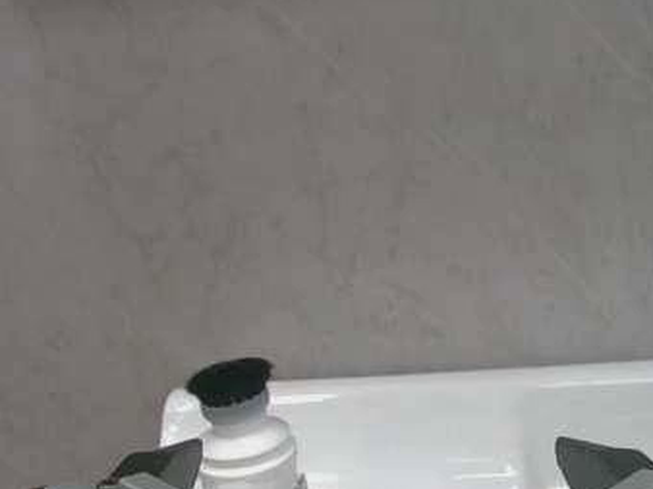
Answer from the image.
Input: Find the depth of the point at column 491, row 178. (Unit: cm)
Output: 43.2 centimetres
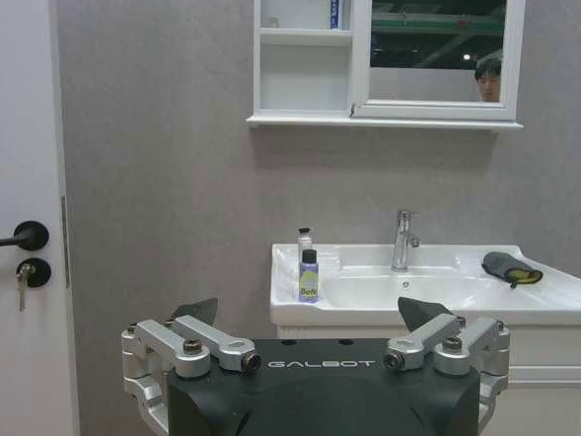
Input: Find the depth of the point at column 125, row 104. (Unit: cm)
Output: 116.8 centimetres
